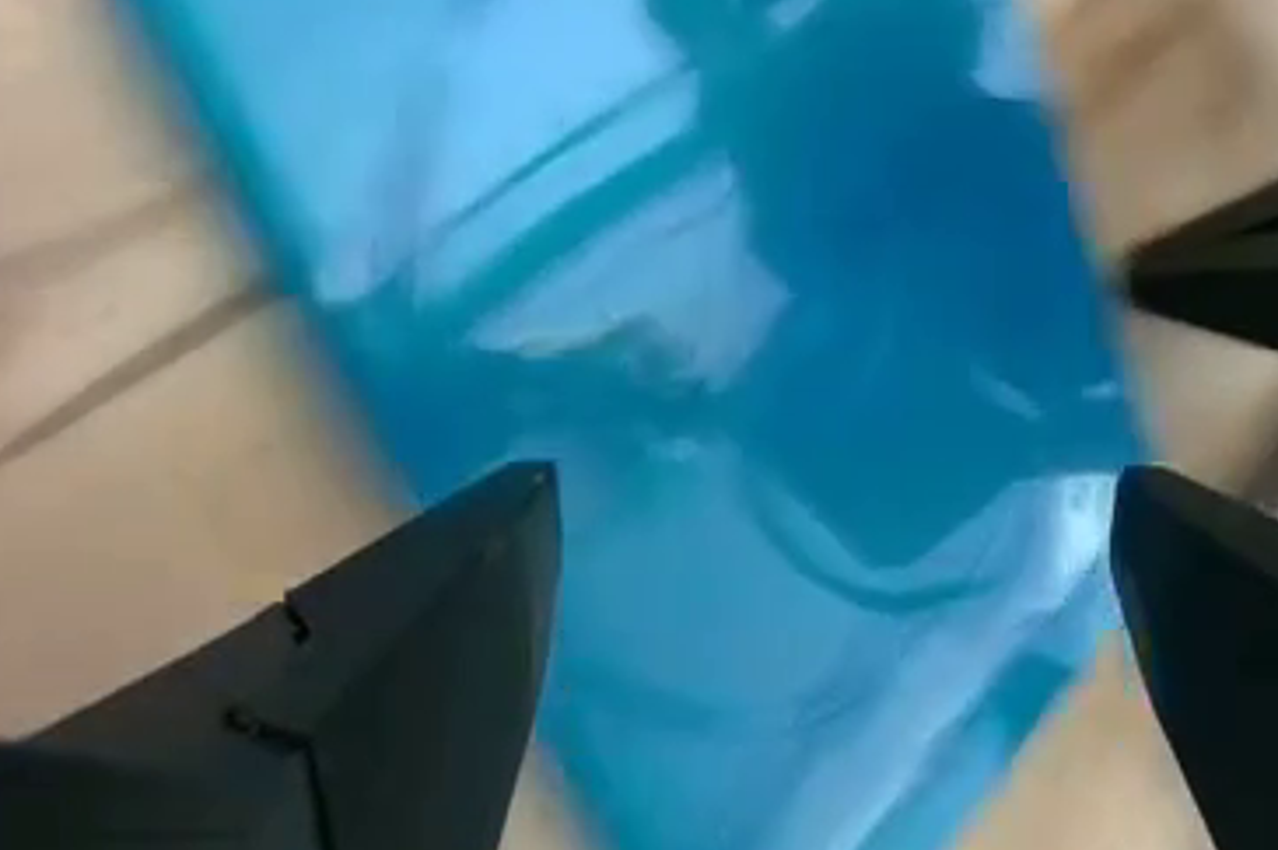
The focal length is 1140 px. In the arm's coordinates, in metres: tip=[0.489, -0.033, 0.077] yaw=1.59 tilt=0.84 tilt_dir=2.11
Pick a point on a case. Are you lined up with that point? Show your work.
Case: pixel (768, 274)
Where the gripper would land, going straight down: (527, 474)
Offset right in the image ≈ 0.041 m
Offset up in the image ≈ 0.027 m
Image right, in the arm's axes = (cos(yaw), sin(yaw)) = (cos(1.59), sin(1.59)) = (-0.019, 1.000)
Image up, in the arm's axes = (-sin(yaw), cos(yaw)) = (-1.000, -0.019)
Move = offset right × image right + offset up × image up = 0.041 × (-0.019, 1.000) + 0.027 × (-1.000, -0.019) = (-0.028, 0.040) m
Goal = tip + move = (0.489, -0.033) + (-0.028, 0.040) = (0.461, 0.007) m
Length of the move = √((-0.028)² + 0.040²) = 0.049 m
Lined up (within 0.02 m)? 0.049 ≥ 0.02, so no
